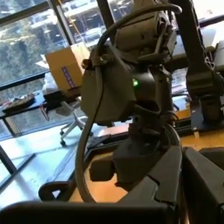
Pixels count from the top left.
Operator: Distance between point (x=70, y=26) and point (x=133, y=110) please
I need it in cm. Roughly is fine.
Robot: 336 centimetres
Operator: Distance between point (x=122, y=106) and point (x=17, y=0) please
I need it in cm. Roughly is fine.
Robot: 374 centimetres
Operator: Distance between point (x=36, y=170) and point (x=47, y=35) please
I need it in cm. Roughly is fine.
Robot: 186 centimetres
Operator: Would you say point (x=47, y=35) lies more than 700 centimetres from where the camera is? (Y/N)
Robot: N
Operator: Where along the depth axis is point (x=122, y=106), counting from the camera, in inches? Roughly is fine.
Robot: 9 inches
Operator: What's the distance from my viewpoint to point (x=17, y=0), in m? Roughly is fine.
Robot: 3.43 metres
